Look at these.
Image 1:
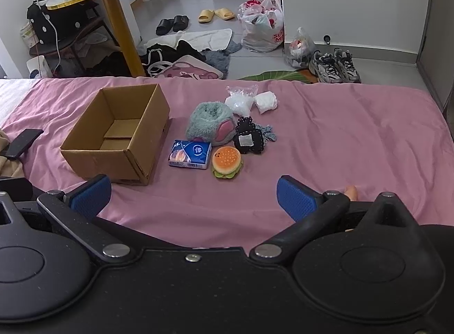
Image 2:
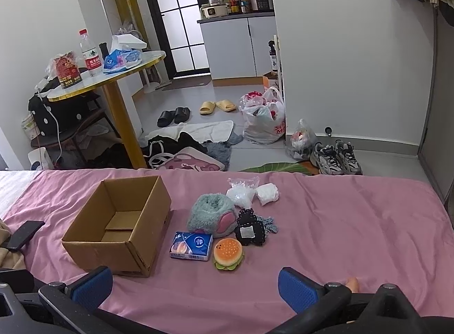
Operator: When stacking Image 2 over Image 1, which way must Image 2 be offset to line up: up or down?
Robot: Up
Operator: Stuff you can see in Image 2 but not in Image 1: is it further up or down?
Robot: Up
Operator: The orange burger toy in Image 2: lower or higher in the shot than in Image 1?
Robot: Lower
